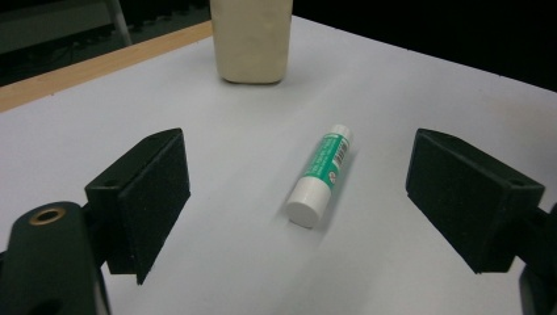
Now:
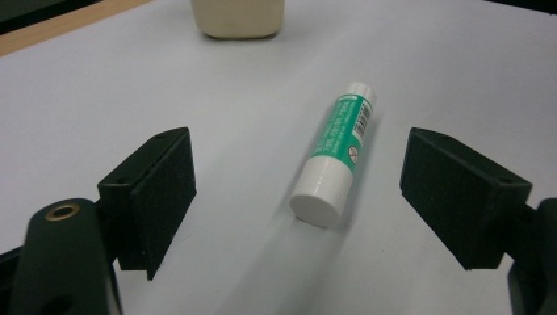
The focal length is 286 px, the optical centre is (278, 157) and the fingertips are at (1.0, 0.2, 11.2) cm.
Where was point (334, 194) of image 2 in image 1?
[317, 204]
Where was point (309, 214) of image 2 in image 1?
[299, 217]
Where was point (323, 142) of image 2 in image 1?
[311, 167]
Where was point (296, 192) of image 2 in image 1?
[290, 200]
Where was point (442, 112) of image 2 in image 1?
[404, 149]
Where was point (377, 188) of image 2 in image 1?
[350, 203]
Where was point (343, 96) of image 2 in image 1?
[328, 134]
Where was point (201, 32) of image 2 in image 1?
[220, 76]
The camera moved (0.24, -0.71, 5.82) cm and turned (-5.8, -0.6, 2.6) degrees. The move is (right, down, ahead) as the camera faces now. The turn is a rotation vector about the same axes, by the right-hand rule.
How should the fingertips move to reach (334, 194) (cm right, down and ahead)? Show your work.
In image 1: (317, 204)
Lens distortion: small
With the camera's turn undone = (317, 204) rotated by (5.8, 0.6, -2.6) degrees = (321, 173)
Disparity in y = 173 - 194 = -21 px
Pixels from centre = 173 - 157 = 16 px
Depth = (focal length * move down - pixels from centre * move ahead) / disparity = (286 * (-0.71) - 16 * 5.82) / (-21) = (-203.06 - 93.12) / (-21) = -296.18 / (-21) = 14.1 cm
Right of the camera = (x - centre x) * depth / focal length = (334 - 278) * 14.1 / 286 = 2.8 cm
Down from the camera = (y - centre y) * depth / focal length = (194 - 157) * 14.1 / 286 = 1.8 cm
From the fingertips = (right, down, depth) - fingertips = (2.8, 1.8, 14.1) - (1.0, 0.2, 11.2) = (1.8, 1.6, 2.9) cm
Would closing now pinch that exact spot? no
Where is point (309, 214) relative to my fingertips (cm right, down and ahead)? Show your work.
In image 1: (299, 217)
Lens distortion: small
With the camera's turn undone = (299, 217) rotated by (5.8, 0.6, -2.6) degrees = (304, 186)
Disparity in y = 186 - 214 = -28 px
Pixels from centre = 186 - 157 = 29 px
Depth = (focal length * move down - pixels from centre * move ahead) / disparity = (286 * (-0.71) - 29 * 5.82) / (-28) = (-203.06 - 168.78) / (-28) = -371.84 / (-28) = 13.3 cm
Right of the camera = (x - centre x) * depth / focal length = (309 - 278) * 13.3 / 286 = 1.4 cm
Down from the camera = (y - centre y) * depth / focal length = (214 - 157) * 13.3 / 286 = 2.7 cm
From the fingertips = (right, down, depth) - fingertips = (1.4, 2.7, 13.3) - (1.0, 0.2, 11.2) = (0.4, 2.5, 2.1) cm
Would closing now pinch that exact spot? no
